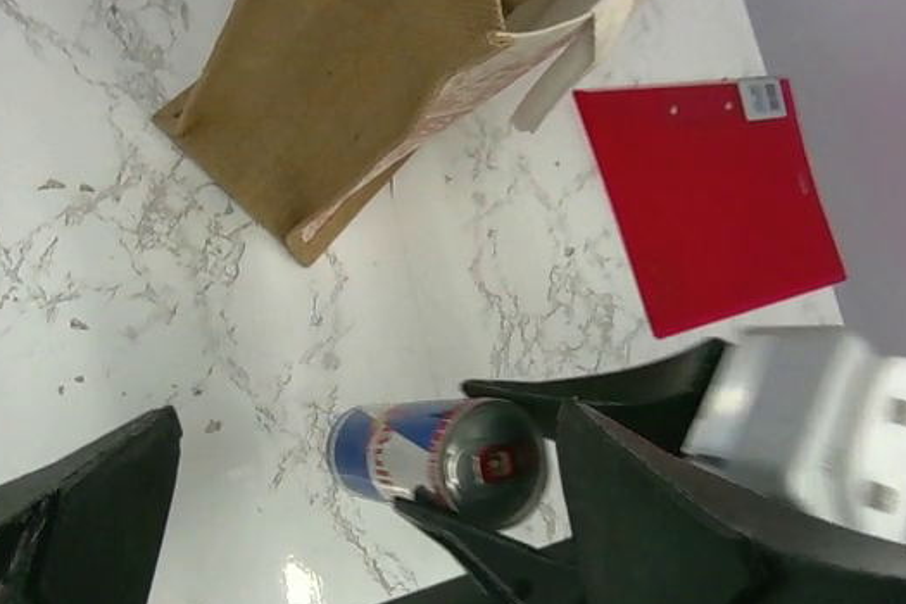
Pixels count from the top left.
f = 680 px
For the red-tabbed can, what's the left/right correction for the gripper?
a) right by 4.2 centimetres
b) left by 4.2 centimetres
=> a
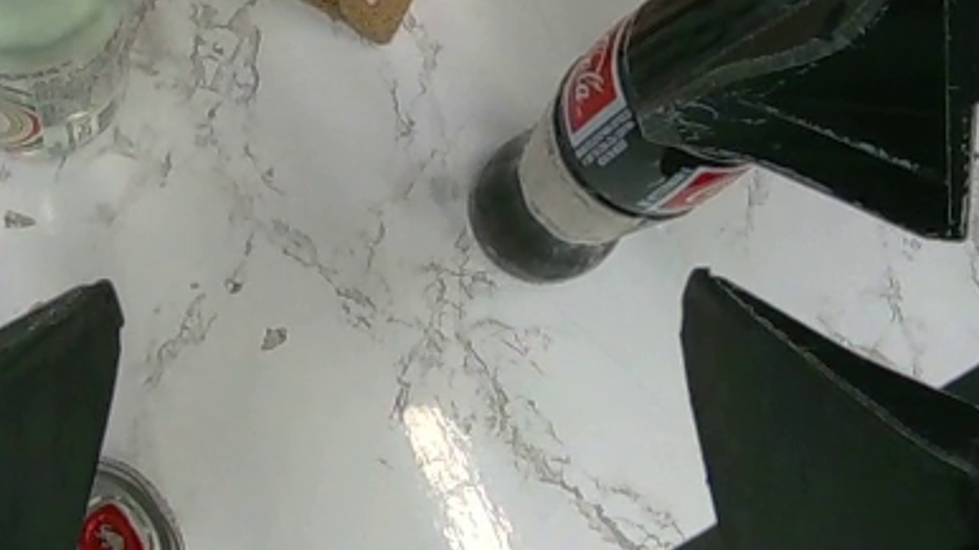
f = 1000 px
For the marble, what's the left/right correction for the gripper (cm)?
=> right by 0.3 centimetres
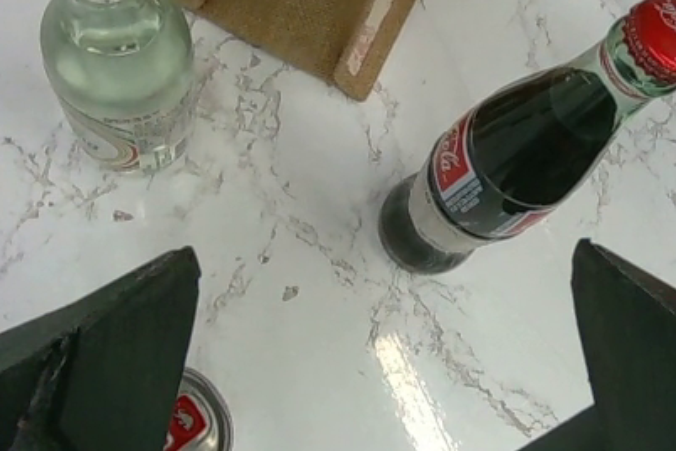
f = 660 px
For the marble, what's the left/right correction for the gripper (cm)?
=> left by 0.5 centimetres
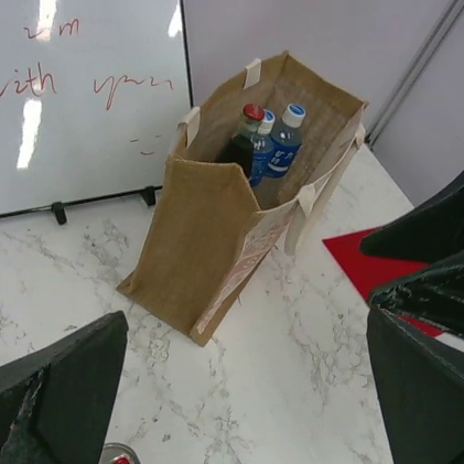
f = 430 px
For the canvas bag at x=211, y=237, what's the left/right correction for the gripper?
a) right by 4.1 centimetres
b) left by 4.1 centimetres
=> b
